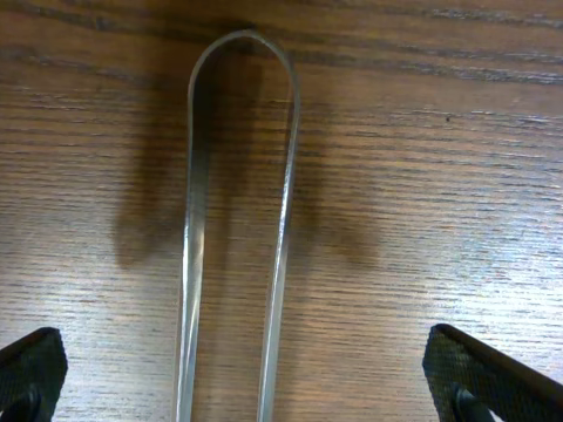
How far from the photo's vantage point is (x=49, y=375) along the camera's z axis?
84 mm

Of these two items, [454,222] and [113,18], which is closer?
[113,18]

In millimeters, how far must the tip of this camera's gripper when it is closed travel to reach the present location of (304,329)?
31

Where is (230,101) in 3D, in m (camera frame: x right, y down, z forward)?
(-0.012, -0.026, 0.091)

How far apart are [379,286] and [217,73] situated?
0.075 m

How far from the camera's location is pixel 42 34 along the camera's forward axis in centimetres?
8.2

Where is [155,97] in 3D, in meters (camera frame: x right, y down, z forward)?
(-0.031, -0.027, 0.090)

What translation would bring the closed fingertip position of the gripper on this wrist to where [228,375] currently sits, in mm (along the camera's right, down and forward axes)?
(-9, 22, 33)

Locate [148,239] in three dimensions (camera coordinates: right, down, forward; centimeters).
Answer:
(-3.8, 0.8, 10.5)

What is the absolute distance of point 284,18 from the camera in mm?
84

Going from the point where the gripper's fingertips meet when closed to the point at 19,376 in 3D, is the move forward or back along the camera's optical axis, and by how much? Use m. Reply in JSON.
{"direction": "back", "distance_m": 0.022}

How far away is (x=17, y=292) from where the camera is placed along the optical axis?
11.0 cm

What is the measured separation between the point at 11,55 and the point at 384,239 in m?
0.105

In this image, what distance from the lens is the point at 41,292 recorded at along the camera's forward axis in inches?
4.36

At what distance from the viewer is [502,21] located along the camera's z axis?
0.286 ft

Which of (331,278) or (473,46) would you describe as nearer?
(473,46)

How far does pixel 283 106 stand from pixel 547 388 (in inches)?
2.92

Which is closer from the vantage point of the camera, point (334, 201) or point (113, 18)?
point (113, 18)

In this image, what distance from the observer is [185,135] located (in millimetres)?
94

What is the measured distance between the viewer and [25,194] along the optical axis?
0.098 meters

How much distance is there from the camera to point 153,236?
0.105m

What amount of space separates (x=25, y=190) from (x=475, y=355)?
0.115 metres

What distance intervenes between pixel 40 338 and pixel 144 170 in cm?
4.6

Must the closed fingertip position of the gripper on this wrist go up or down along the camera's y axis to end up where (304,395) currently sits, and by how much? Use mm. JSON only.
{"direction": "down", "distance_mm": 30}

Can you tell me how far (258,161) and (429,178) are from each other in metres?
0.044
